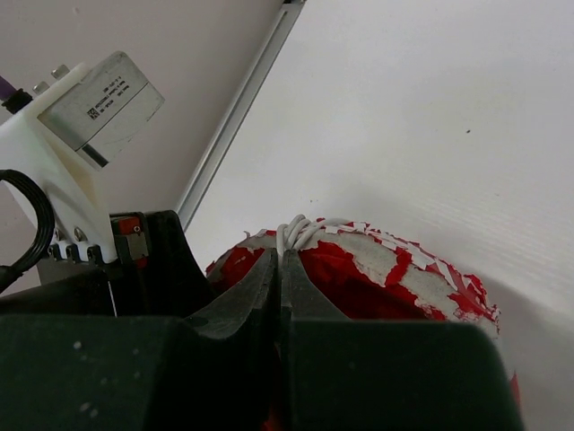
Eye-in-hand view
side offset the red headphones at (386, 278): 4.3 centimetres to the right
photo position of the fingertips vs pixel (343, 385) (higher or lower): Higher
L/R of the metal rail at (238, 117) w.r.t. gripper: Left
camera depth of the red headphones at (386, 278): 14.2 centimetres
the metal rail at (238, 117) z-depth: 41.6 centimetres
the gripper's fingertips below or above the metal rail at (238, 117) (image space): Below
